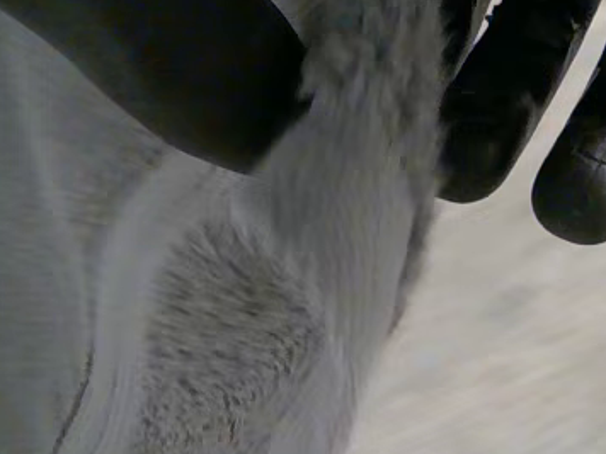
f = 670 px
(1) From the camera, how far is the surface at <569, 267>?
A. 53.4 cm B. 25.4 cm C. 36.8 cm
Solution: A. 53.4 cm
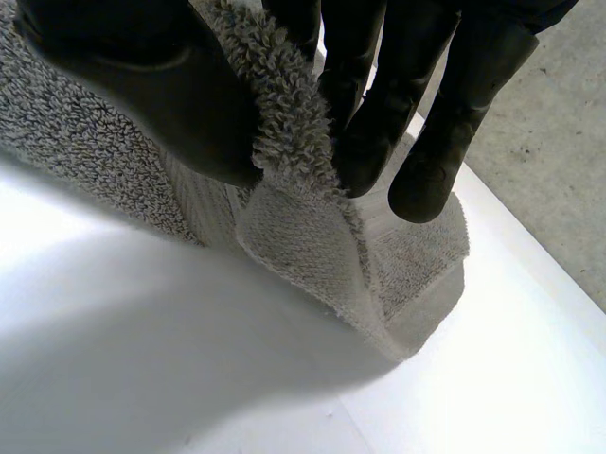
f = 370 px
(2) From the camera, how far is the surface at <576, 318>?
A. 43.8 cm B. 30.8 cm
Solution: A. 43.8 cm
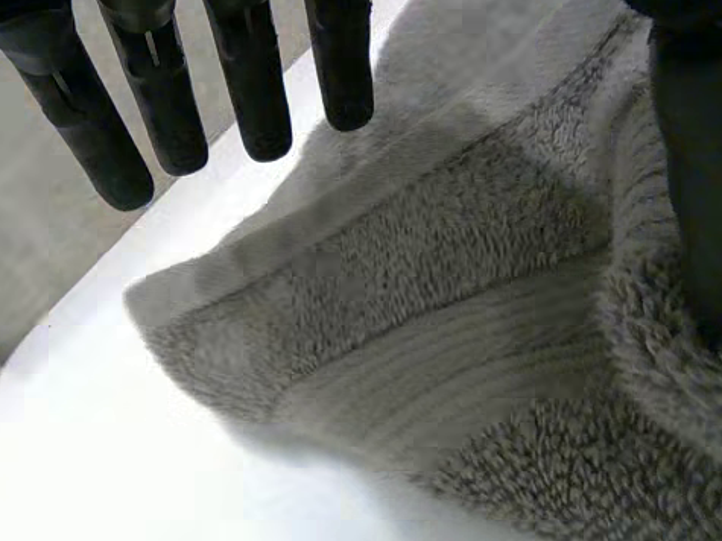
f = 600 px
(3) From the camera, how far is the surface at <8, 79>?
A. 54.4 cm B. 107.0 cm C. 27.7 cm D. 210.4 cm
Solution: A. 54.4 cm
